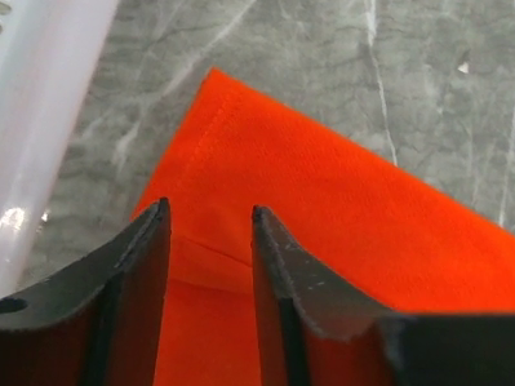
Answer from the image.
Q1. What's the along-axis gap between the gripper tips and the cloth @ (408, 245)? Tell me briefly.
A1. The approach depth from the fingertips to the cloth @ (408, 245) is about 0.043 meters.

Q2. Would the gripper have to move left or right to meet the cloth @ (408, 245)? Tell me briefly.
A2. In the photo, the cloth @ (408, 245) is found to the right of the gripper.

